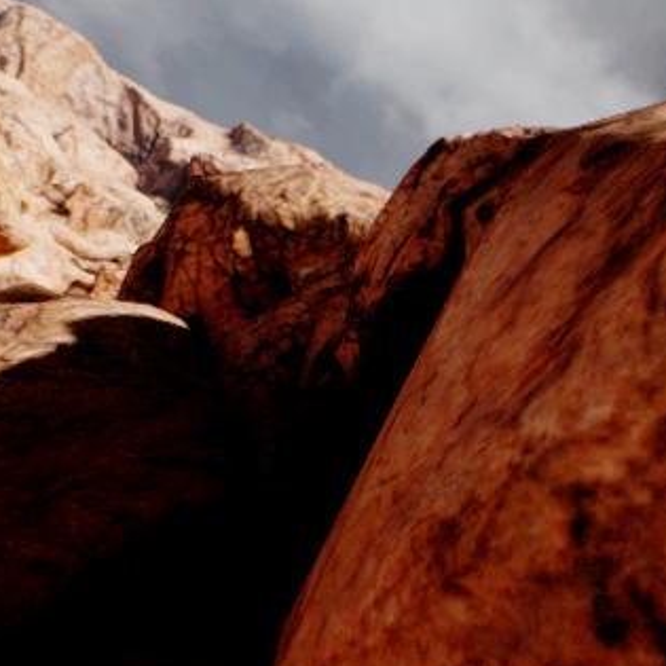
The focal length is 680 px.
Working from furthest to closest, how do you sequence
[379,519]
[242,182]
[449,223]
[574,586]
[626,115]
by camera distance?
1. [242,182]
2. [449,223]
3. [626,115]
4. [379,519]
5. [574,586]

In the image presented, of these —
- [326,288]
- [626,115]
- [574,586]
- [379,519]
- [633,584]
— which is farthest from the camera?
[326,288]

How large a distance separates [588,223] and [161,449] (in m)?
9.83

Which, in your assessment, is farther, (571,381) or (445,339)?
(445,339)

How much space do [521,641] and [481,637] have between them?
332 mm

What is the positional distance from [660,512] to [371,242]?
37.7 feet

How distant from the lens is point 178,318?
22834 millimetres

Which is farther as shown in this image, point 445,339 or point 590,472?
point 445,339

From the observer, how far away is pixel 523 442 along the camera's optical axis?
437cm

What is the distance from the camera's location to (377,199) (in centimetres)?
2366

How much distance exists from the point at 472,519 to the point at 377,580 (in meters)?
1.23

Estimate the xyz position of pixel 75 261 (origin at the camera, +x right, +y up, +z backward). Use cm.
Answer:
(-2378, 630, -7259)

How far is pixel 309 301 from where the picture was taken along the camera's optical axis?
19.2 meters

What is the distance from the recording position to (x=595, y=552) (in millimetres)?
3600

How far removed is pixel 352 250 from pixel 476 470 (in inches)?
611

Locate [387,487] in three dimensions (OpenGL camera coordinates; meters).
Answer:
(0.57, -1.53, -6.55)

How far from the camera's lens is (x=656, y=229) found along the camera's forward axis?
14.2 feet

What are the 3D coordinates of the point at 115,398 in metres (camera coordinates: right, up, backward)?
(-4.14, -1.39, -14.38)

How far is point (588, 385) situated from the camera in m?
4.02

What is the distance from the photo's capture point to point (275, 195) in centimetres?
2314

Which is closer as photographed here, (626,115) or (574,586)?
(574,586)

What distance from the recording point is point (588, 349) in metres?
4.18

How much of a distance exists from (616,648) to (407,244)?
1012cm
